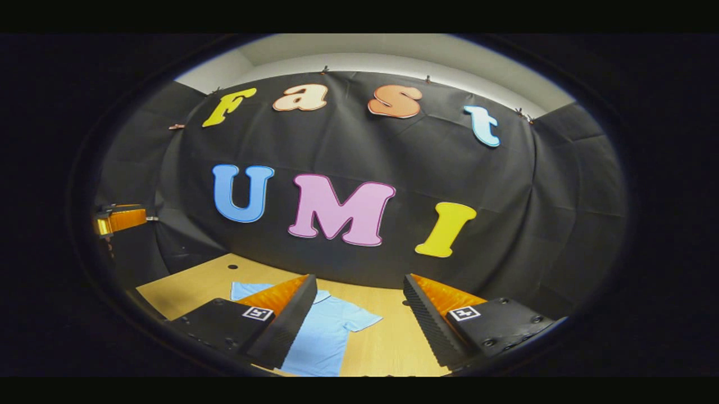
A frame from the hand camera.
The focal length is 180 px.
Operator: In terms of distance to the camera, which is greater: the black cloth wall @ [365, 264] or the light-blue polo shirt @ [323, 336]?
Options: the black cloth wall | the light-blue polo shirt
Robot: the black cloth wall
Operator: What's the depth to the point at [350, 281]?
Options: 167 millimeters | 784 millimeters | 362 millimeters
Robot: 784 millimeters
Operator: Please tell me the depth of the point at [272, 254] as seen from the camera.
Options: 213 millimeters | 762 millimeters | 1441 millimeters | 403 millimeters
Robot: 762 millimeters
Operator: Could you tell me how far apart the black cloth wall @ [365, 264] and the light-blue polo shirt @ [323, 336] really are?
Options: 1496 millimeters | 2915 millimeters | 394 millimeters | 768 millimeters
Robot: 394 millimeters
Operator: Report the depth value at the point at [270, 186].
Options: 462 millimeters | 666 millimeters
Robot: 666 millimeters
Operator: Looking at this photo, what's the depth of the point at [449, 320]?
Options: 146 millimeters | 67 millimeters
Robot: 67 millimeters
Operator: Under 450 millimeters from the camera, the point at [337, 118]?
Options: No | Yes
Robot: No
